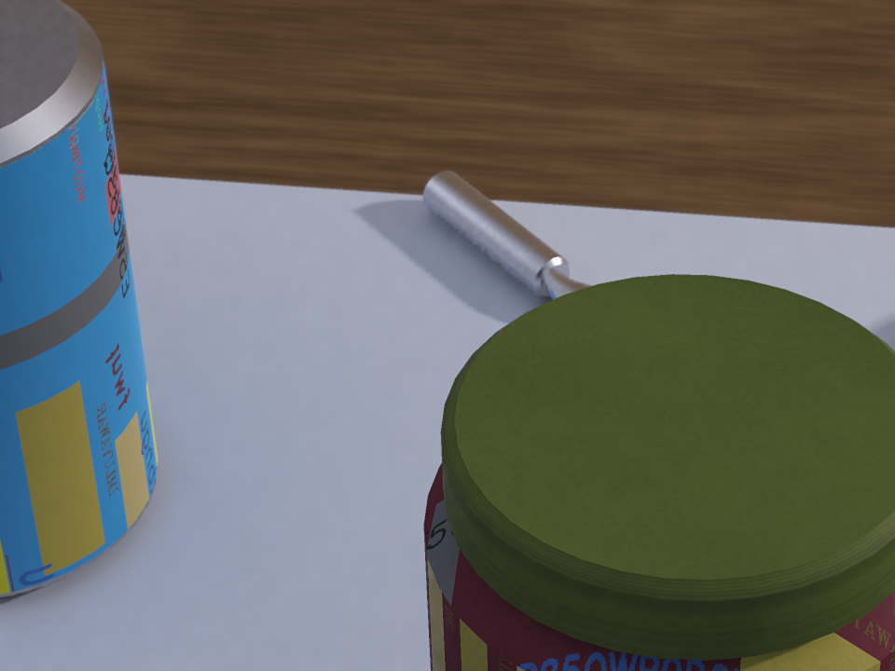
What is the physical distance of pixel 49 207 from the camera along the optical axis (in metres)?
0.462

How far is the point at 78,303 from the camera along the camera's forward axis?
0.479 metres

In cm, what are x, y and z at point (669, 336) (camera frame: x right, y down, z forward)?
(3.3, 0.0, 36.9)

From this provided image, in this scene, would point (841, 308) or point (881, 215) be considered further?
point (881, 215)

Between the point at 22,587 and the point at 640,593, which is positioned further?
the point at 22,587

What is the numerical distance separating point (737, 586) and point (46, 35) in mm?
206

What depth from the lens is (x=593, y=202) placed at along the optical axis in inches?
34.55

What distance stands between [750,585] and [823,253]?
0.278 metres

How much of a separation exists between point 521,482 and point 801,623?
0.043m

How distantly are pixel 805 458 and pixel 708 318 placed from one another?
0.110 ft

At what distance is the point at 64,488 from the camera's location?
19.65 inches

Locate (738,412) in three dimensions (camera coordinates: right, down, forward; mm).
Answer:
(41, 11, 355)

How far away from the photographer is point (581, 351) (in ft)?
1.202

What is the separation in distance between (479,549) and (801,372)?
0.180ft

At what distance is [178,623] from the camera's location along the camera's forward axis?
1.660 ft

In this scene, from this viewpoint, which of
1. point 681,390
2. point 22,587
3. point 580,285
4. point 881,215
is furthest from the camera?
point 881,215

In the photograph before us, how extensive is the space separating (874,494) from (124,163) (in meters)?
0.592

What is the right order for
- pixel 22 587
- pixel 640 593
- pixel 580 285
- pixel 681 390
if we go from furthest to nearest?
pixel 580 285, pixel 22 587, pixel 681 390, pixel 640 593

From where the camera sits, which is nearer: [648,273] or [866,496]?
[866,496]

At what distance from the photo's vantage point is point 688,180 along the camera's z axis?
86.5 centimetres

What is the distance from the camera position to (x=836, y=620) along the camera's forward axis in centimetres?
33.7

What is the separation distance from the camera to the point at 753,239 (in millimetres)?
602

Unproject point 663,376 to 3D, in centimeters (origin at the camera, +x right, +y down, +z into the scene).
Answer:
(3.1, 0.6, 36.1)
